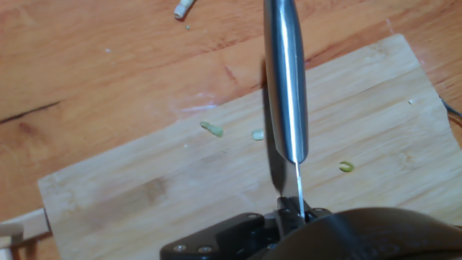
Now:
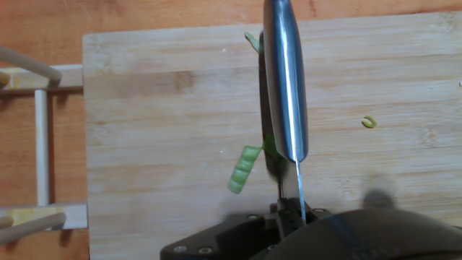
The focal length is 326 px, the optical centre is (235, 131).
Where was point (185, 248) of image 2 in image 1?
on the gripper
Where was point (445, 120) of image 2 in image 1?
[414, 140]
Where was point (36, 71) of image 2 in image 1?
out of view
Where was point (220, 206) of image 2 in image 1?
out of view
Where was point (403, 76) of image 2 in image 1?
[359, 111]
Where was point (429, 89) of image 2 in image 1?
[388, 115]
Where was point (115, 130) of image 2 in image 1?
out of view
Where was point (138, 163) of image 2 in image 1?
out of view
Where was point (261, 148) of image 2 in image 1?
hidden
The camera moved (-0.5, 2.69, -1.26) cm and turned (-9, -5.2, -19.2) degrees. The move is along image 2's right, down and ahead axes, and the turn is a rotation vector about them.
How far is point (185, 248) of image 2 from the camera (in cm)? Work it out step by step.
Same point in image 1: it moves with the camera, so can't triangulate
Depth ≈ 10.8 cm
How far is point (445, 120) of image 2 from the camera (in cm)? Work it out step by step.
Same point in image 1: (414, 140)
Lens distortion: small
Without the rotation = (414, 140) rotated by (9, 5.2, 19.2) degrees = (448, 155)
Shift in y = 155 - 120 = 35 px
Pixels from centre = 155 - 131 = 24 px
Depth = (focal length × move down - pixels from centre × move ahead) / shift = (326 × 2.69 - 24 × (-1.26)) / 35 = (876.94 - (-30.24)) / 35 = 907.18 / 35 = 25.9 cm
